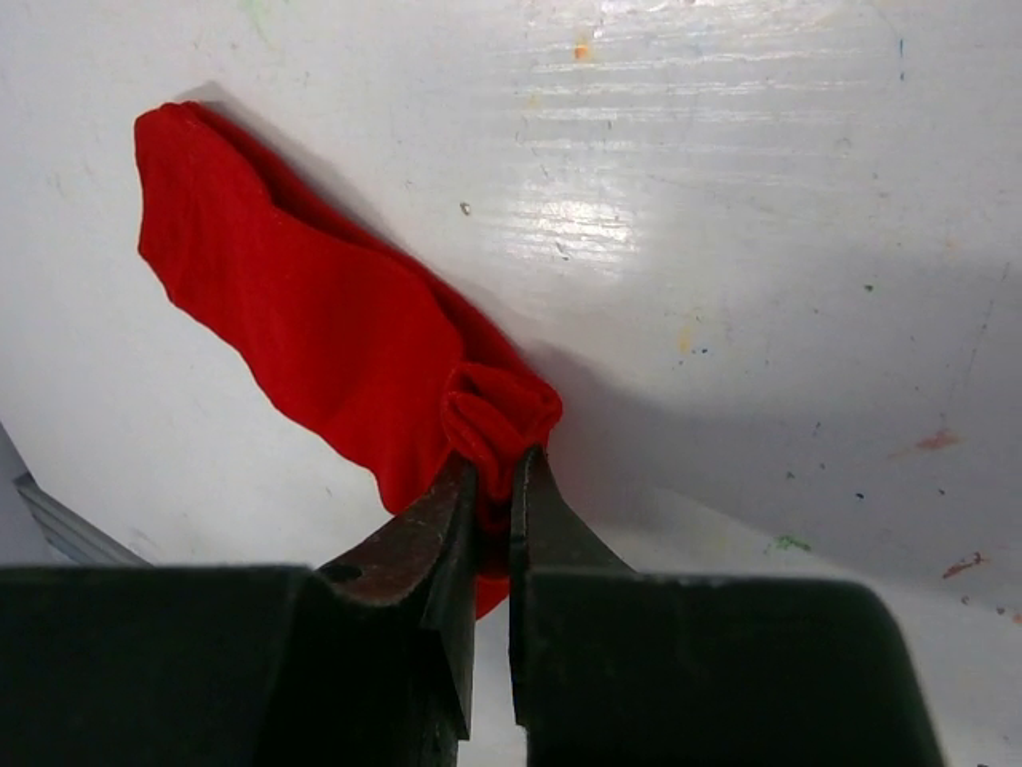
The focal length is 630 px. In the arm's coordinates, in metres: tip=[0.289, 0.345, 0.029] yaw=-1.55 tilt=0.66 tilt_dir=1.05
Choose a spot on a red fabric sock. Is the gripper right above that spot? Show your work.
Red fabric sock: at (363, 347)
Spot straight below the gripper: (538, 424)
Gap right in the image: about -0.051 m
Gap up in the image: about 0.011 m
Image right, in the arm's axes = (cos(yaw), sin(yaw)) = (cos(-1.55), sin(-1.55)) = (0.021, -1.000)
Image up, in the arm's axes = (-sin(yaw), cos(yaw)) = (1.000, 0.021)
Move = gap right * image right + gap up * image up = -0.051 * (0.021, -1.000) + 0.011 * (1.000, 0.021) = (0.010, 0.051) m
New position = tip + move = (0.289, 0.345) + (0.010, 0.051) = (0.299, 0.396) m
Length of the move = sqrt(0.010^2 + 0.051^2) = 0.052 m
Lined up (within 0.02 m)? 0.052 >= 0.02, so no
